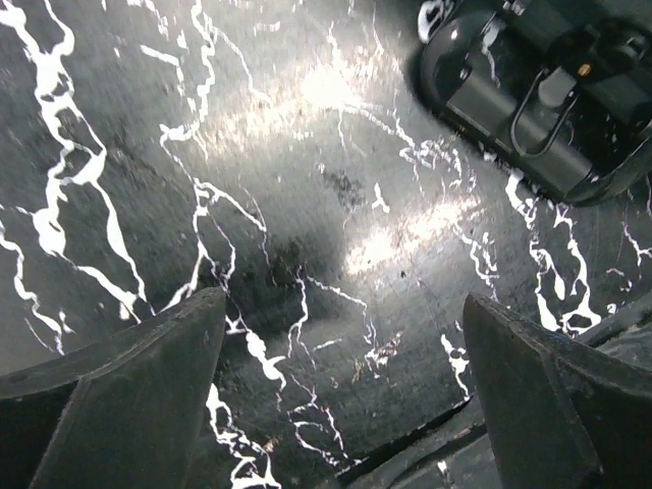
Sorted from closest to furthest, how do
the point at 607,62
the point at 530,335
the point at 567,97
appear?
the point at 530,335 → the point at 607,62 → the point at 567,97

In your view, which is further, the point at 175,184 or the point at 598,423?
the point at 175,184

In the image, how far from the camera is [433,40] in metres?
0.21

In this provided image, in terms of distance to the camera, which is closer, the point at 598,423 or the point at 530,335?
the point at 598,423

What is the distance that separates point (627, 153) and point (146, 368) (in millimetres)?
249

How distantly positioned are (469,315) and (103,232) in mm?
171

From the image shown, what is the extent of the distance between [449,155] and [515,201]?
50 mm

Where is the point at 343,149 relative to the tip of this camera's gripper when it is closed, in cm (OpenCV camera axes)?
(0.4, -6.9, 8.2)

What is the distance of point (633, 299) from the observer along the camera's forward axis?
10.73 inches

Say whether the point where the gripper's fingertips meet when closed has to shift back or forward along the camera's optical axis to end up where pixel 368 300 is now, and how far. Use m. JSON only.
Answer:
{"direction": "forward", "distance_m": 0.092}

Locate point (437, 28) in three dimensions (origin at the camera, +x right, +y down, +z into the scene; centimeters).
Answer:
(5.4, -10.5, 21.1)

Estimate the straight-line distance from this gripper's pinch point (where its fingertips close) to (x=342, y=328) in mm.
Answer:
95

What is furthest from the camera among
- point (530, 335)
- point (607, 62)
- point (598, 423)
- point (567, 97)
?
point (567, 97)

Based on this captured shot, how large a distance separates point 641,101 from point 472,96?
90 millimetres

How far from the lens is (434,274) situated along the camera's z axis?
246mm

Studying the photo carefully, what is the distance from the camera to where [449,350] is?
25.3cm

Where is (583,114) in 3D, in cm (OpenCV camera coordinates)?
(15.3, -7.7, 25.2)

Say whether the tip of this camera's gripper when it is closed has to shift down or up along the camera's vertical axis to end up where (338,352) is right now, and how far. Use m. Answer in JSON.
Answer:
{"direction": "down", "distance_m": 0.040}

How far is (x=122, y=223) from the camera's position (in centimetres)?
21.6

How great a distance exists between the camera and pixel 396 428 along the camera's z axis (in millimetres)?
251

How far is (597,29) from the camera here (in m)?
0.20

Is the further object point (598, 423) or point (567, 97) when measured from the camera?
point (567, 97)

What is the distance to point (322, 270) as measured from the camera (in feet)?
0.77

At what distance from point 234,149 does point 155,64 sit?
0.05m

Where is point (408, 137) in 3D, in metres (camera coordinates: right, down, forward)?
(0.045, -0.058, 0.236)

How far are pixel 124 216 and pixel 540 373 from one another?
194mm

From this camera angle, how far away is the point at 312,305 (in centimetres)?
23.6
